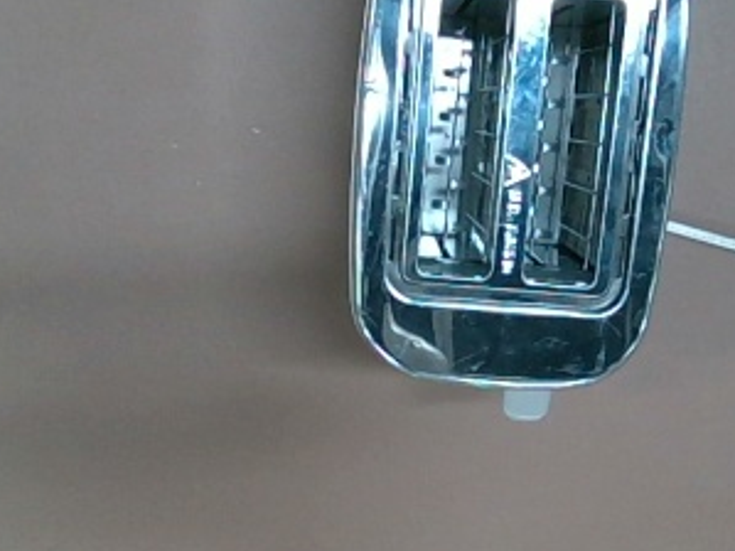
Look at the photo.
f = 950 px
In terms of depth, which comes first from the camera: the toaster near 519,151 or the point at 288,429? Format: JSON
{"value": "toaster near 519,151"}

In terms of depth, which comes first from the camera: the point at 677,490 or the point at 480,185? Format: JSON
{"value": "point at 480,185"}

In terms of depth, which comes first from the camera: the point at 428,387 or the point at 586,124? Format: JSON
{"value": "point at 586,124"}

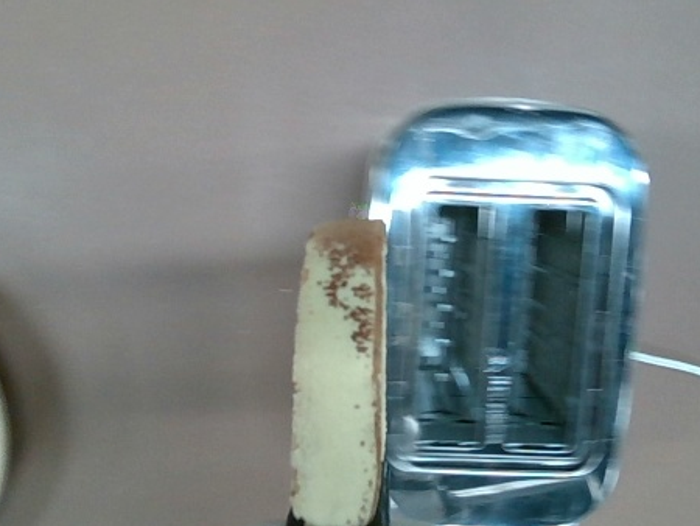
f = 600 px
In terms of depth, which comes first from the camera: the toast near 339,368 or the point at 392,117? Format: JSON
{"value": "toast near 339,368"}

In terms of depth, which comes first from the camera: the point at 95,263 or the point at 568,245? Format: JSON
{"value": "point at 568,245"}

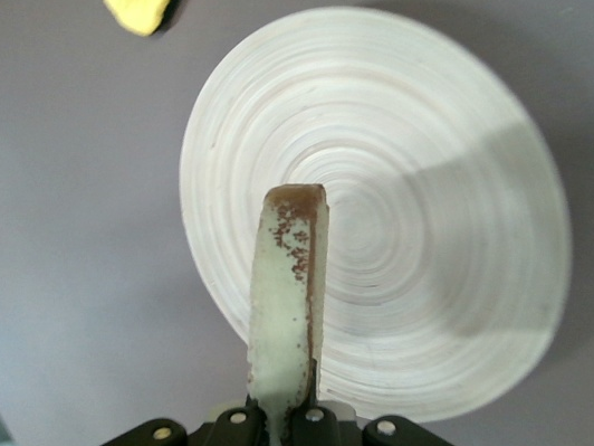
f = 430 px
In terms of depth, which comes first from the camera: the point at 0,405 or the toast near 287,291? Format: JSON
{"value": "toast near 287,291"}

In terms of depth, which comes first from the camera: the plate near 447,246 or the point at 39,49? Format: JSON
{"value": "plate near 447,246"}

